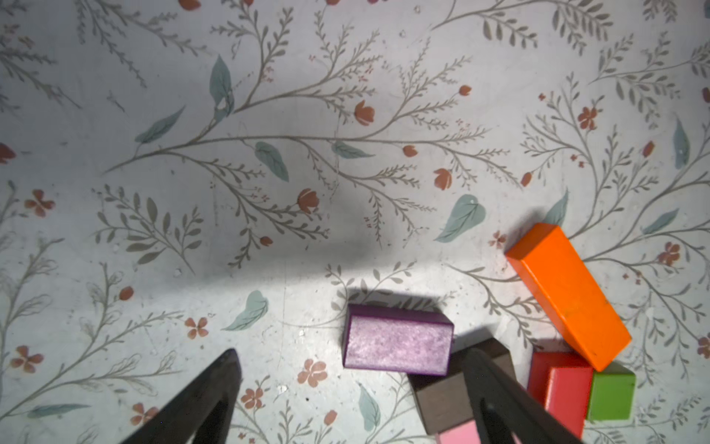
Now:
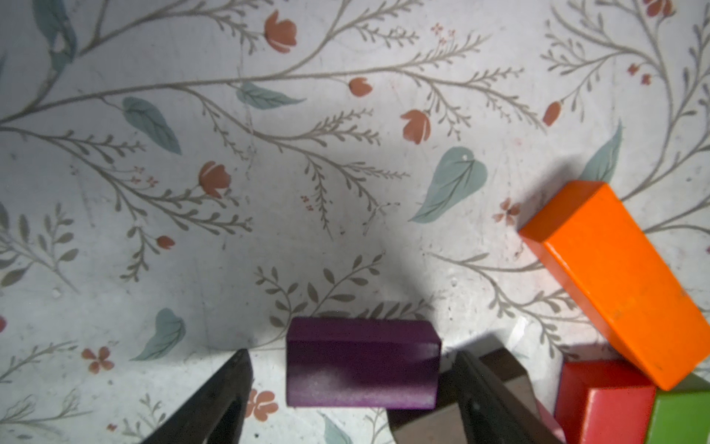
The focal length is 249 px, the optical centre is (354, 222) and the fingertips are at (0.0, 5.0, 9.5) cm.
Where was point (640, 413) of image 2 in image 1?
[584, 386]
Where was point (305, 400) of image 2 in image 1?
[357, 364]
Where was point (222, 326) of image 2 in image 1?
[296, 307]
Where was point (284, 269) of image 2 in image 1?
[346, 267]
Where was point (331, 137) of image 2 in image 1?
[388, 180]
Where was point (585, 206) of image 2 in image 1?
[546, 239]
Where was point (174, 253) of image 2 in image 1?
[271, 249]
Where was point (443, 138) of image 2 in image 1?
[459, 188]
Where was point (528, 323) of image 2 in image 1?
[509, 320]
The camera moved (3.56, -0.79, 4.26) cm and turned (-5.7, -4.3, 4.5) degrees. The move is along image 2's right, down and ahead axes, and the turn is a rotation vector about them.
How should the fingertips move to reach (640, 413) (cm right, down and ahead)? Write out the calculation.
Same point in image 1: (584, 386)
Lens distortion: small
Corrected for the turn = (584, 386) rotated by (5.7, 4.3, -4.5) degrees = (618, 344)
Parallax in y = 344 − 413 = -69 px
Pixels from centre = 344 − 222 = 122 px
Depth = (focal length × move down − pixels from centre × move ahead) ÷ parallax = (249 × (-0.79) − 122 × 4.26) ÷ (-69) = (-196.71 − 519.72) ÷ (-69) = -716.43 ÷ (-69) = 10.4 cm
Right of the camera ≈ 12.0 cm
Down from the camera ≈ 7.5 cm
Offset = (right, down, depth) − fingertips = (12.0, 7.5, 10.4) − (0.0, 5.0, 9.5) = (12.0, 2.5, 0.9) cm
Between the fingers? no
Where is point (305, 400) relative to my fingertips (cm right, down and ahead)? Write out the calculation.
Same point in image 1: (357, 364)
Lens distortion: small
Corrected for the turn = (357, 364) rotated by (5.7, 4.3, -4.5) degrees = (385, 332)
Parallax in x = 385 − 305 = 80 px
Pixels from centre = 385 − 354 = 31 px
Depth = (focal length × move right − pixels from centre × move ahead) ÷ parallax = (249 × 3.56 − 31 × 4.26) ÷ 80 = (886.44 − 132.06) ÷ 80 = 754.38 ÷ 80 = 9.4 cm
Right of the camera ≈ -1.9 cm
Down from the camera ≈ 6.3 cm
Offset = (right, down, depth) − fingertips = (-1.9, 6.3, 9.4) − (0.0, 5.0, 9.5) = (-1.9, 1.3, -0.1) cm
Between the fingers? maybe
